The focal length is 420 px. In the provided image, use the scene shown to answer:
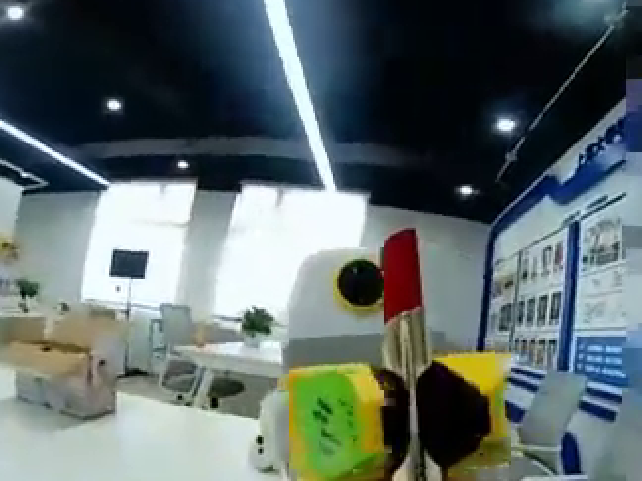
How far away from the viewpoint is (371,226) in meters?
5.30

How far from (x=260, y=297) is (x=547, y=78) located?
390.2cm

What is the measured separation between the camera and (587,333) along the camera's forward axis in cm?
204.6

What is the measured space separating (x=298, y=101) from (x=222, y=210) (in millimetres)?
2771

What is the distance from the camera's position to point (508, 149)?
3.79 m

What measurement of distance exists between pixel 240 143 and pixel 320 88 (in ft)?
4.82

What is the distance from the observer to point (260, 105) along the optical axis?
3987mm

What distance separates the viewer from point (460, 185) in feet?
15.63

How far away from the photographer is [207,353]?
2.30 meters

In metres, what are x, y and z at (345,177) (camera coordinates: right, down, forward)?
(0.284, -0.792, 5.198)

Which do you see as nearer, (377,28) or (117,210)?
(377,28)

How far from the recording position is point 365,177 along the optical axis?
512.4cm

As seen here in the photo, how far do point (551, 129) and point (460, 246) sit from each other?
86.89 inches

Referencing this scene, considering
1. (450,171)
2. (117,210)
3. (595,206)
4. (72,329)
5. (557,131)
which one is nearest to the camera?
(72,329)

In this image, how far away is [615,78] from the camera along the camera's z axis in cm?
230.0

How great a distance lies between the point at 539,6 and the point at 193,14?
2.35m

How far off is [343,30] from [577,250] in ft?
7.52

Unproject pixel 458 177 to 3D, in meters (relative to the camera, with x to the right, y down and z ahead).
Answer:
(1.534, -0.766, 4.601)

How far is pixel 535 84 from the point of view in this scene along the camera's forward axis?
2797 mm

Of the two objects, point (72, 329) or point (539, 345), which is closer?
point (72, 329)

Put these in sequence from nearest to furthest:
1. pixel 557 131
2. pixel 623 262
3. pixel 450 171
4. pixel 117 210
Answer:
pixel 623 262 → pixel 557 131 → pixel 450 171 → pixel 117 210

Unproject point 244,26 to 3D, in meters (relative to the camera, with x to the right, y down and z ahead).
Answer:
(-0.661, -1.637, 2.866)

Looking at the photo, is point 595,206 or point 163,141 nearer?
point 595,206
